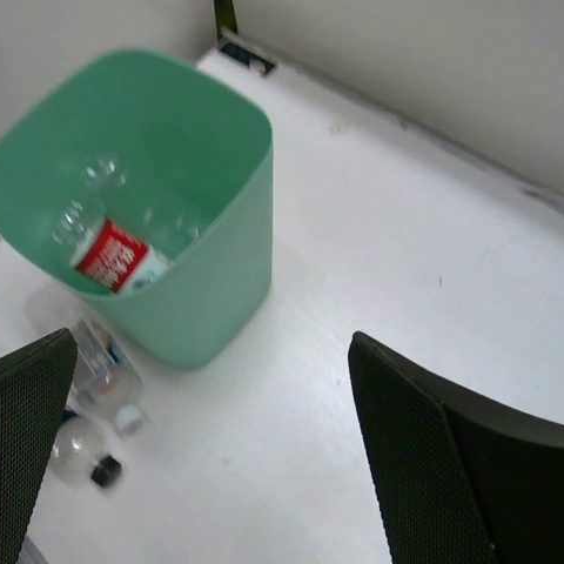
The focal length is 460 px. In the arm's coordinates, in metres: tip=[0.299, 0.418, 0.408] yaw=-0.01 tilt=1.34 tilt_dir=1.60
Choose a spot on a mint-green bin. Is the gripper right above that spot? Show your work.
Mint-green bin: pixel (188, 135)
Spot straight below the gripper: (277, 461)
Offset right in the picture: about -0.067 m
Offset up in the picture: about 0.284 m
Picture right, in the arm's axes = (cos(yaw), sin(yaw)) = (cos(-0.01), sin(-0.01)) = (1.000, -0.010)
Picture up, in the arm's axes = (-sin(yaw), cos(yaw)) = (0.010, 1.000)
Move = offset right * picture right + offset up * picture up = -0.067 * (1.000, -0.010) + 0.284 * (0.010, 1.000) = (-0.064, 0.285) m
New position = tip + move = (0.299, 0.418) + (-0.064, 0.285) = (0.235, 0.703) m
Length of the move = sqrt((-0.064)^2 + 0.285^2) = 0.292 m
Lined up (within 0.02 m)? 0.292 >= 0.02, so no
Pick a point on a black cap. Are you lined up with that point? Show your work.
Black cap: pixel (107, 470)
Spot straight below the gripper: (277, 461)
Offset right in the picture: about -0.176 m
Offset up in the picture: about -0.013 m
Picture right, in the arm's axes = (cos(yaw), sin(yaw)) = (cos(-0.01), sin(-0.01)) = (1.000, -0.010)
Picture up, in the arm's axes = (-sin(yaw), cos(yaw)) = (0.010, 1.000)
Move = offset right * picture right + offset up * picture up = -0.176 * (1.000, -0.010) + (-0.013) * (0.010, 1.000) = (-0.176, -0.011) m
New position = tip + move = (0.299, 0.418) + (-0.176, -0.011) = (0.123, 0.407) m
Length of the move = sqrt((-0.176)^2 + (-0.011)^2) = 0.176 m
Lined up (within 0.02 m)? 0.176 >= 0.02, so no
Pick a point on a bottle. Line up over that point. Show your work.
Bottle: pixel (120, 232)
Spot straight below the gripper: (277, 461)
Offset right in the picture: about -0.138 m
Offset up in the picture: about 0.198 m
Picture right, in the arm's axes = (cos(yaw), sin(yaw)) = (cos(-0.01), sin(-0.01)) = (1.000, -0.010)
Picture up, in the arm's axes = (-sin(yaw), cos(yaw)) = (0.010, 1.000)
Move = offset right * picture right + offset up * picture up = -0.138 * (1.000, -0.010) + 0.198 * (0.010, 1.000) = (-0.136, 0.199) m
New position = tip + move = (0.299, 0.418) + (-0.136, 0.199) = (0.163, 0.617) m
Length of the move = sqrt((-0.136)^2 + 0.199^2) = 0.241 m
Lined up before the move (within 0.02 m)? 0.241 >= 0.02, so no
